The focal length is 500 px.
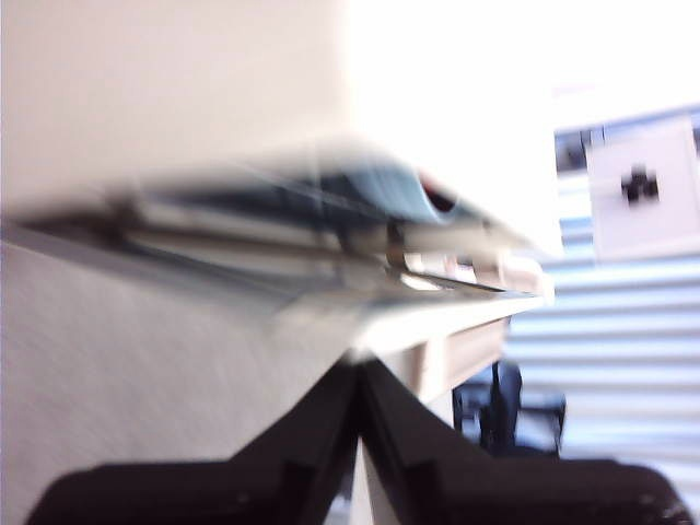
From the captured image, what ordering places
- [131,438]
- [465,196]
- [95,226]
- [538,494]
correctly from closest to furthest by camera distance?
[538,494], [465,196], [95,226], [131,438]

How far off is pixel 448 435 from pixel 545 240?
0.203m

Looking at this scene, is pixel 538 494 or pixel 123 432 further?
pixel 123 432

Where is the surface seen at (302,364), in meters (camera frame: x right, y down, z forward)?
(-0.048, 0.087, 0.425)

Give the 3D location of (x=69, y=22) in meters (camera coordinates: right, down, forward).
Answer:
(-0.069, -0.058, 0.119)

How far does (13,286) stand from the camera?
22.0 cm

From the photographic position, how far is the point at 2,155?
0.145 meters

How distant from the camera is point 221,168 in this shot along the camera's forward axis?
119 millimetres

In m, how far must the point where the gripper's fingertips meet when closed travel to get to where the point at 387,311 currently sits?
0.139

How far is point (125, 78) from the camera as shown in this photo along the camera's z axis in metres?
0.119

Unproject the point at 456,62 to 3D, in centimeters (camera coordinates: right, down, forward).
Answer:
(3.0, -6.2, 15.4)

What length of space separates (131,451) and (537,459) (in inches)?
10.49

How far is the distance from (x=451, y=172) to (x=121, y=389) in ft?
0.705

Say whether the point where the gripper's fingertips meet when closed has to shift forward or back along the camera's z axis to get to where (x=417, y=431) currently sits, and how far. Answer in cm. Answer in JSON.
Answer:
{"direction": "back", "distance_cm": 3.6}

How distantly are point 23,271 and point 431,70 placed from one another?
0.657 ft

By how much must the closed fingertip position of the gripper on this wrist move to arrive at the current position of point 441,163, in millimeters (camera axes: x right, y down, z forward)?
(23, -58, 20)

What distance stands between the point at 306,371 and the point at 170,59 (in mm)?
346

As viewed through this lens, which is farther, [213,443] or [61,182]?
[213,443]

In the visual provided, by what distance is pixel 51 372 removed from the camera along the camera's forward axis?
0.763 ft

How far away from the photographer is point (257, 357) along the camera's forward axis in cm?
37.0

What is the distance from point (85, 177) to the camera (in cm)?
14.0

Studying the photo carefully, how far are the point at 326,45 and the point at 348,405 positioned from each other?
0.073 metres

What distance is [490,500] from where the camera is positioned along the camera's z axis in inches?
2.04

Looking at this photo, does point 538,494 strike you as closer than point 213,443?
Yes

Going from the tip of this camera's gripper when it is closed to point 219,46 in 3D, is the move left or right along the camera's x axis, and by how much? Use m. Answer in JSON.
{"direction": "left", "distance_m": 0.031}

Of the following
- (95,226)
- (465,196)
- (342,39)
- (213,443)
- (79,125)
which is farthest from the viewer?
(213,443)

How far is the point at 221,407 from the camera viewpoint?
33.2 centimetres
